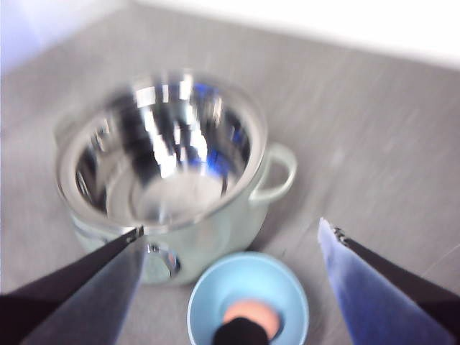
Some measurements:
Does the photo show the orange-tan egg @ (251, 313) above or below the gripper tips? Below.
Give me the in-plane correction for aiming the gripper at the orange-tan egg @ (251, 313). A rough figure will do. Right 17 mm, down 188 mm.
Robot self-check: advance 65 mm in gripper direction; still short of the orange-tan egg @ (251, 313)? Yes.
